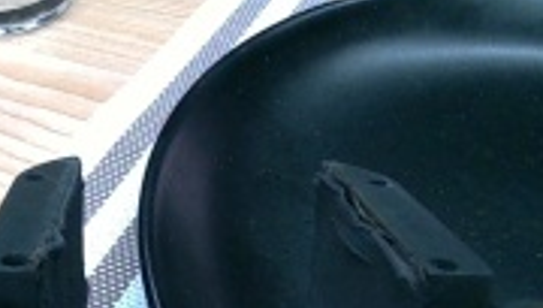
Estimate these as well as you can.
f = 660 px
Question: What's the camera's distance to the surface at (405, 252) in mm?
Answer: 80

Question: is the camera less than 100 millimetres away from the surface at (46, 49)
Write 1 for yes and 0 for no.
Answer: 0

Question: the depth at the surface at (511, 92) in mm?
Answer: 222

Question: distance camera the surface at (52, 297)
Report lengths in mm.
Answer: 76

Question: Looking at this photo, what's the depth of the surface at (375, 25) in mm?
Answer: 228

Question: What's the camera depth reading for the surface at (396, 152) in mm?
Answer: 199

